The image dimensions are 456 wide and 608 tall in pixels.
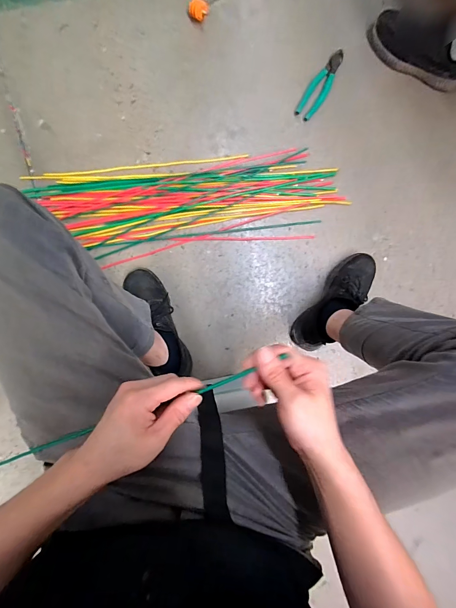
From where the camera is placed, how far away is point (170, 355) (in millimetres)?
648

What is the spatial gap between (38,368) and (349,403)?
1.220 feet

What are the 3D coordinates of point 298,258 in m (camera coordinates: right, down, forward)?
(0.181, -0.116, 0.786)

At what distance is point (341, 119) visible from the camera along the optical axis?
0.80 meters

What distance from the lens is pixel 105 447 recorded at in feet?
0.94

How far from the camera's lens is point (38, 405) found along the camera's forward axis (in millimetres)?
364

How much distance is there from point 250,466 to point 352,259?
569 millimetres

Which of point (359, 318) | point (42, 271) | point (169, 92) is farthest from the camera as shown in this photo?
point (169, 92)

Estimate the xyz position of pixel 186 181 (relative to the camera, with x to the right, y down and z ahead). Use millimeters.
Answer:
(-103, -304, 758)

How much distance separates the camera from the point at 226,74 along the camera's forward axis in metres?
0.75

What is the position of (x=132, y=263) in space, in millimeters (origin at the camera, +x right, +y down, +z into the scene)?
(-236, -101, 760)

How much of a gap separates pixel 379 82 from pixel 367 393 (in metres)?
0.86

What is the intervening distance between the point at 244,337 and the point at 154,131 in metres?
0.55

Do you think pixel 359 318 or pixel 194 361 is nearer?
pixel 359 318

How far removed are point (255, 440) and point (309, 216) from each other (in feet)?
1.89

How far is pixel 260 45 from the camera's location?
755mm

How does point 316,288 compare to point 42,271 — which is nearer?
point 42,271

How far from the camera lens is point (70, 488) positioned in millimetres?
277

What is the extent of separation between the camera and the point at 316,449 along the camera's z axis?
0.950ft

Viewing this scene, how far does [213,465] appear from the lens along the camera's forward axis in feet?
1.31

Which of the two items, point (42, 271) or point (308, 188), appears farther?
point (308, 188)

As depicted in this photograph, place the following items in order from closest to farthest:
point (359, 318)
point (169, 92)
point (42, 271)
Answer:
point (42, 271) < point (359, 318) < point (169, 92)

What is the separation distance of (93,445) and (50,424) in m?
0.12
